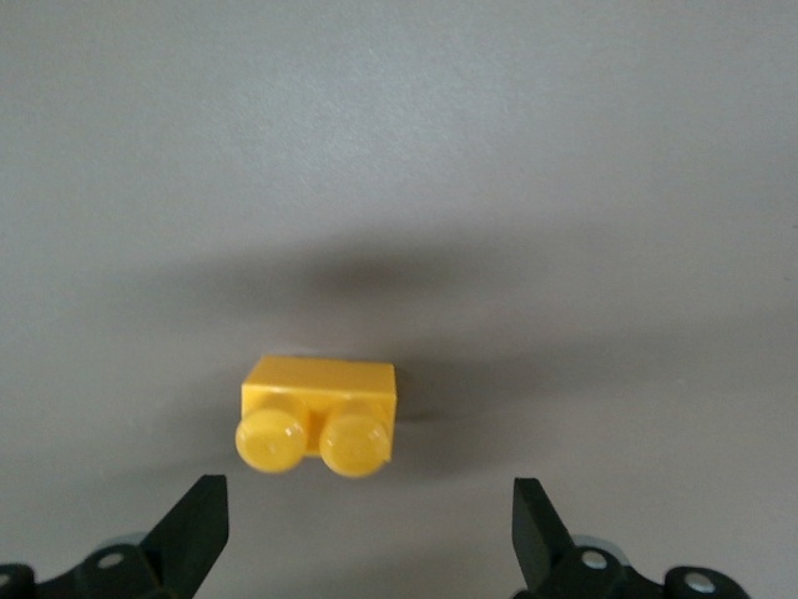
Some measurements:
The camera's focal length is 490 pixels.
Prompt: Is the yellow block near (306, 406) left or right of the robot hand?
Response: Left

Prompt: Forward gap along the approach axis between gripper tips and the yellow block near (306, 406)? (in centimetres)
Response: 3.4 centimetres

